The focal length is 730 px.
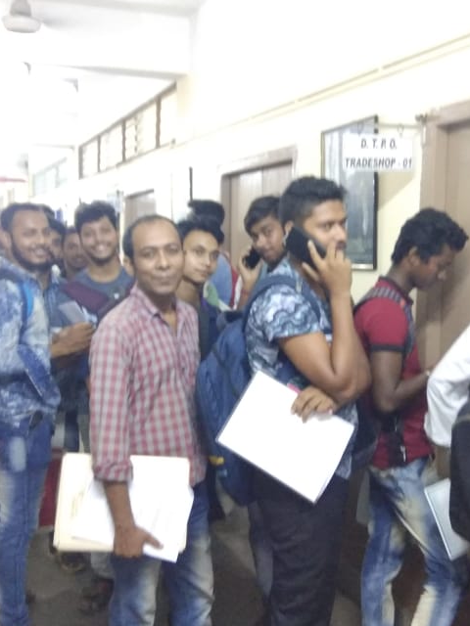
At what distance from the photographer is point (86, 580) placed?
10.6 feet

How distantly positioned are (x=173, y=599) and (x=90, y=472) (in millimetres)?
508

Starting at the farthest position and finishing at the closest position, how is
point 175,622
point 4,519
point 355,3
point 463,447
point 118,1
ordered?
point 118,1
point 355,3
point 4,519
point 175,622
point 463,447

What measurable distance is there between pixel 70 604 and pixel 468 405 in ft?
6.70

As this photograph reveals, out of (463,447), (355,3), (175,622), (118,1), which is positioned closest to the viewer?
(463,447)

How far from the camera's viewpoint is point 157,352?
199cm

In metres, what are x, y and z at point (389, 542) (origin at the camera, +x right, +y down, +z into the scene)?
(0.51, 0.75, 2.42)

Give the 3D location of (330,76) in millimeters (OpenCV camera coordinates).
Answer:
(459, -1138, 3508)

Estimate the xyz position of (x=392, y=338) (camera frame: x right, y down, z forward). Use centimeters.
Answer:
(46, 7, 213)

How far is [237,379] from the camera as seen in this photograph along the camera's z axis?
1.91 metres

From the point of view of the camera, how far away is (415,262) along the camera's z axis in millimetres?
2303

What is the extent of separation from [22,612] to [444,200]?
2.19 m

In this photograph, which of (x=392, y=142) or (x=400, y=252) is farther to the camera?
(x=392, y=142)

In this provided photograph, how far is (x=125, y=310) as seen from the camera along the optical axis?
196cm

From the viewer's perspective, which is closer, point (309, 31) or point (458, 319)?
point (458, 319)

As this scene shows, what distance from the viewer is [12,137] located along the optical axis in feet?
35.1

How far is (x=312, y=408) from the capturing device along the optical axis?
1768 millimetres

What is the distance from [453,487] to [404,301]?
2.09 feet

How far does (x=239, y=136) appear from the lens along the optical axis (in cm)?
465

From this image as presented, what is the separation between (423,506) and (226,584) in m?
1.34

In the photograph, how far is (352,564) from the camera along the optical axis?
3.26 m

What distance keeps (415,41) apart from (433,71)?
0.17m
